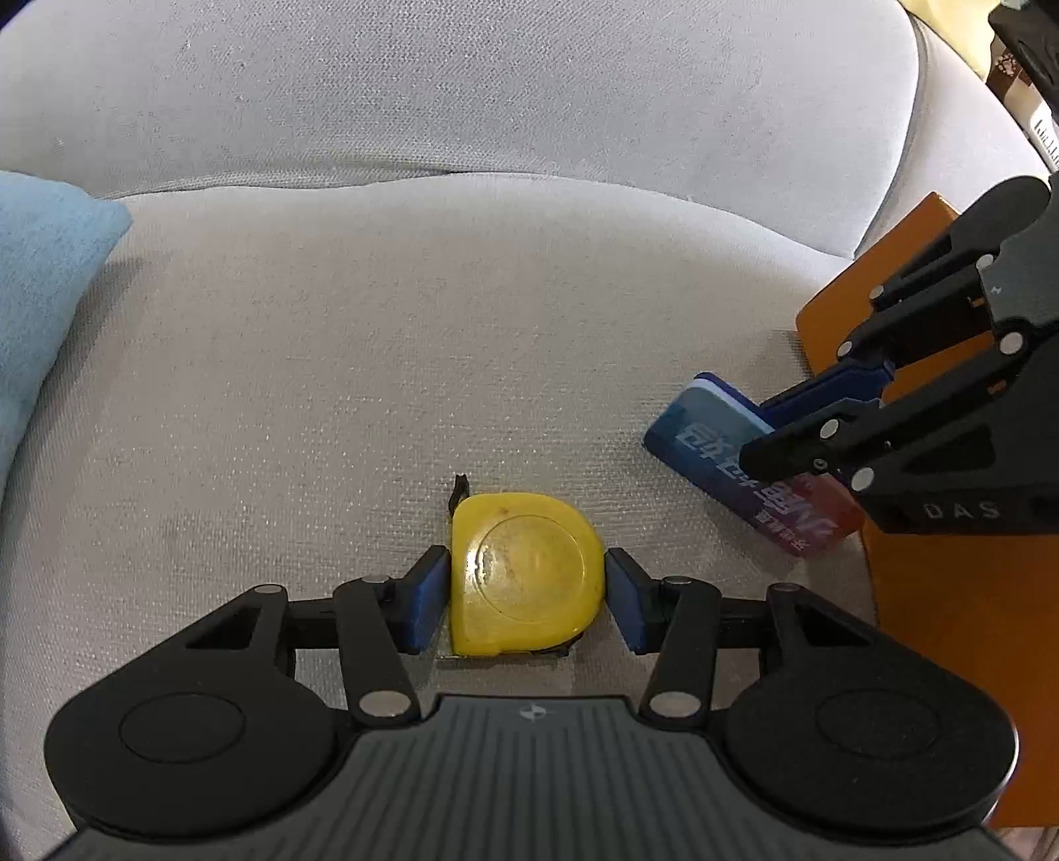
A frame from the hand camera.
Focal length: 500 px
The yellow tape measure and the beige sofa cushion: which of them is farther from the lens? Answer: The beige sofa cushion
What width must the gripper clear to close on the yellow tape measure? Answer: 4.2 cm
